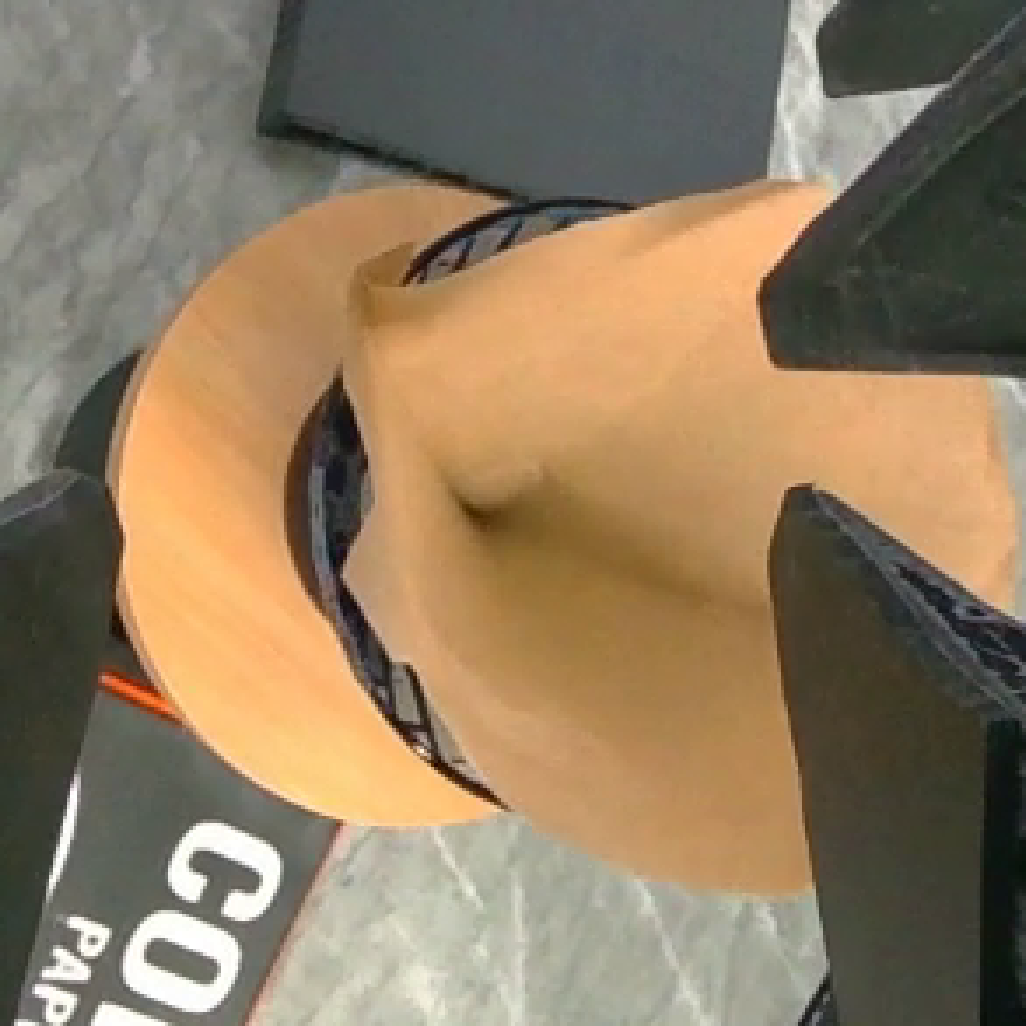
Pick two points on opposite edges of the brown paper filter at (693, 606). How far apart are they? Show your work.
True size ≈ 9.3 cm
Opposite edges: (621, 217), (747, 892)
Size in the image = √((747 − 621)² + (892 − 217)²) = 687 px
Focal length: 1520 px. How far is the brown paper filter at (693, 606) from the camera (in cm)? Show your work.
Depth = focal length × true size ÷ size in the image = 1520 × 9.3 ÷ 687 = 20.6 cm
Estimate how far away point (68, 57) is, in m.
0.406
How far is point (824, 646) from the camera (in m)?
0.124
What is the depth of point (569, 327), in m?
0.208
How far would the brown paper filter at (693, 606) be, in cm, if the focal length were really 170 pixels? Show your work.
Depth = focal length × true size ÷ size in the image = 170 × 9.3 ÷ 687 = 2.3 cm
